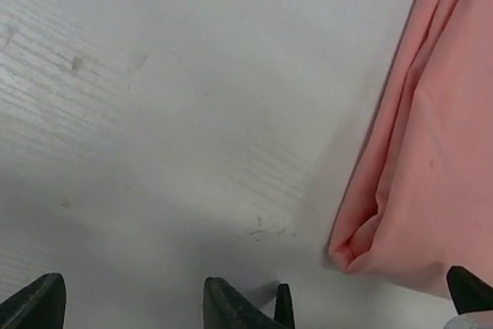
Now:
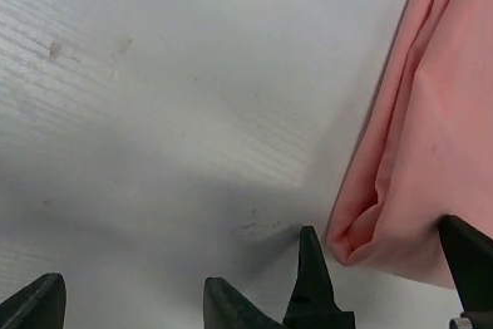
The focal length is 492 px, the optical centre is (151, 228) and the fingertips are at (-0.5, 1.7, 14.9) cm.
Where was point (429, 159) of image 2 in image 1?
[427, 173]
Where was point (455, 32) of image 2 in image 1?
[452, 53]
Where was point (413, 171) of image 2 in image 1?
[411, 184]
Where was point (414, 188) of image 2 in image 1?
[412, 201]
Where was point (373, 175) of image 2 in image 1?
[374, 187]
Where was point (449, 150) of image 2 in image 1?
[446, 165]
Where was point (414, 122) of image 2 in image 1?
[413, 138]
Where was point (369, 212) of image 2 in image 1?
[369, 223]
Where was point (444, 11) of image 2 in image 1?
[441, 34]
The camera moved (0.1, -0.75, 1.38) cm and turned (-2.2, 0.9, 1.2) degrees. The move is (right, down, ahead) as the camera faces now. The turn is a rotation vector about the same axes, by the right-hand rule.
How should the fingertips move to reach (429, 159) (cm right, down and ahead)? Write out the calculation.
Match in image 1: (427, 173)
Lens distortion: small, but the parallax is too slight for a reliable depth
Estimated depth ≈ 24.3 cm
Right of the camera ≈ 13.9 cm
Down from the camera ≈ -3.5 cm
From the fingertips = (right, down, depth) − fingertips = (13.9, -3.5, 24.3) − (-0.5, 1.7, 14.9) = (14.4, -5.2, 9.4) cm
If I closed now, would that point be between the fingertips? no
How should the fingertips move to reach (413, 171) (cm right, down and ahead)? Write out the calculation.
Match in image 1: (411, 184)
Lens distortion: small
With the camera's turn undone = (411, 184) rotated by (2.2, -0.9, -1.2) degrees = (401, 160)
Disparity in x = 401 − 413 = -12 px
Pixels from centre = 401 − 151 = 250 px
Depth = (focal length × move right − pixels from centre × move ahead) ÷ disparity = (492 × 0.1 − 250 × 1.38) ÷ (-12) = (49.2 − 345) ÷ (-12) = -295.8 ÷ (-12) = 24.7 cm
Right of the camera ≈ 13.3 cm
Down from the camera ≈ -2.9 cm
From the fingertips = (right, down, depth) − fingertips = (13.3, -2.9, 24.7) − (-0.5, 1.7, 14.9) = (13.8, -4.6, 9.8) cm
If I closed now, would that point be between the fingertips? no
